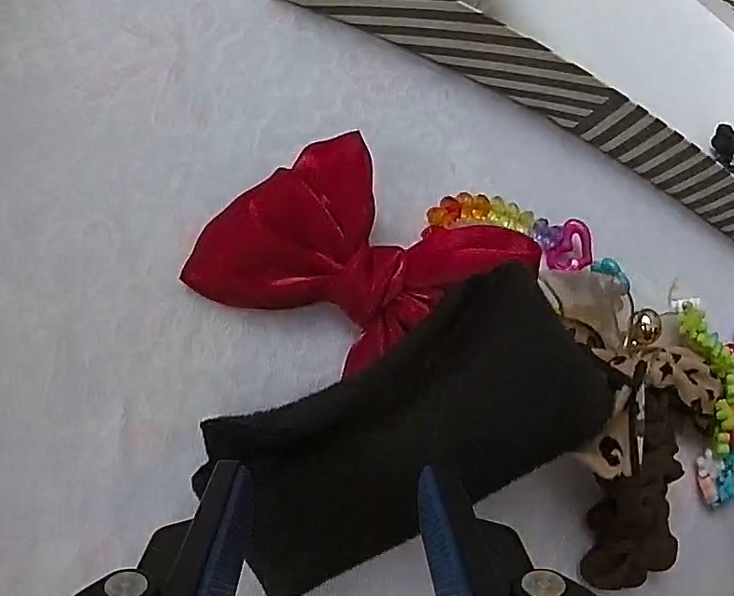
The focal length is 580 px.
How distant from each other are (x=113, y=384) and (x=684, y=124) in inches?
12.27

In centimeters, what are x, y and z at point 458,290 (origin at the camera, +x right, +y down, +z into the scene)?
(2.3, -0.2, 14.5)

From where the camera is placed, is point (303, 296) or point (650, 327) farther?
point (650, 327)

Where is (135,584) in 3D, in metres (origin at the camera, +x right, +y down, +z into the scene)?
(-0.034, 0.042, 0.072)

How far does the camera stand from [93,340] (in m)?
0.16

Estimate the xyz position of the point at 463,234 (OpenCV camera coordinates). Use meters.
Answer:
(0.029, -0.019, 0.170)

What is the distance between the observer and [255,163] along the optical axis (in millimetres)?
189

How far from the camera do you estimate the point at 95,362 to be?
0.507 ft

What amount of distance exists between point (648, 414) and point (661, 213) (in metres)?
0.11

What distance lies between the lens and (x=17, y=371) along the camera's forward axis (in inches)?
5.73

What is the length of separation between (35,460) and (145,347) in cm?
4.7

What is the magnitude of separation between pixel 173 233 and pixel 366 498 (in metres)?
0.10

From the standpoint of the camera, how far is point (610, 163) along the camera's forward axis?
246 mm

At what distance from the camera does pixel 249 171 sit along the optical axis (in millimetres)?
187

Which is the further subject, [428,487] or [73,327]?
[73,327]

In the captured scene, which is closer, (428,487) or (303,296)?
(428,487)

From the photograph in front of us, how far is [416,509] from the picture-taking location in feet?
0.46

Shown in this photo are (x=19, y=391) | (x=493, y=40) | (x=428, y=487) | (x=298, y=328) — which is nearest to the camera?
(x=428, y=487)

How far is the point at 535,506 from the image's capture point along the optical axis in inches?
7.31

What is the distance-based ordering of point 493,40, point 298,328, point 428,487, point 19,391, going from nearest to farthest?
point 428,487
point 19,391
point 298,328
point 493,40

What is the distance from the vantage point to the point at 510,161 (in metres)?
0.23

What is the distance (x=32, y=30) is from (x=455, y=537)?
0.720 feet
